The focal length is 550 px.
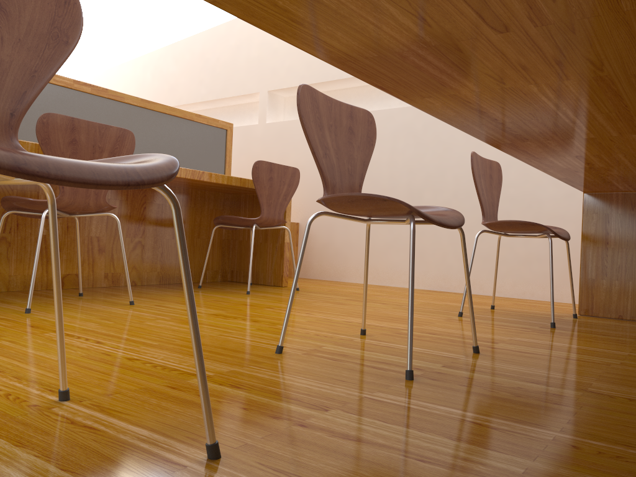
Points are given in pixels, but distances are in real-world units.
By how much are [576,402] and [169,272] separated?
2.50 m

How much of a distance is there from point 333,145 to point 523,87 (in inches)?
26.1

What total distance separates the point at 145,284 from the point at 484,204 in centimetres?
183

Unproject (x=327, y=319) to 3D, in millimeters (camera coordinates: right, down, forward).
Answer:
(35, 296, 2011)

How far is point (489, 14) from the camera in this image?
64cm

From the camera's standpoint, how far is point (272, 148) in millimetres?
4368

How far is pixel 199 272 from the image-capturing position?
11.0 feet

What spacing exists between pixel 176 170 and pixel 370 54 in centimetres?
33

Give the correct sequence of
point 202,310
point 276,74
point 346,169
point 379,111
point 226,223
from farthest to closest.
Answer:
point 276,74 → point 379,111 → point 226,223 → point 202,310 → point 346,169

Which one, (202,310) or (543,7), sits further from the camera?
(202,310)

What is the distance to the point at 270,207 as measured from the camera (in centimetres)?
293

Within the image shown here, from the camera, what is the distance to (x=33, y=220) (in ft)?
8.25

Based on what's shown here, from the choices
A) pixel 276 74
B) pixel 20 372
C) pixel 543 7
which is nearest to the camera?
pixel 543 7

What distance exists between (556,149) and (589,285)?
124 cm

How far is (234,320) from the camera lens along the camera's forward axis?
1.90 m

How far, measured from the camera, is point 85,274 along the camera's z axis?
273 centimetres

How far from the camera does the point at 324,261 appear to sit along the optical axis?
404cm

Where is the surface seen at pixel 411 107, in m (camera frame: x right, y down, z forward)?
(0.62, -0.87, 3.66)

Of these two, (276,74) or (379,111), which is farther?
(276,74)

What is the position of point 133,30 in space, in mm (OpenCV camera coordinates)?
(-1895, -2138, 5669)

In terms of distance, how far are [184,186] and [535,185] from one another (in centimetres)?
201

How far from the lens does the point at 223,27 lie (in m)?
4.72

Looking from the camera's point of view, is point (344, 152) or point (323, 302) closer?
point (344, 152)
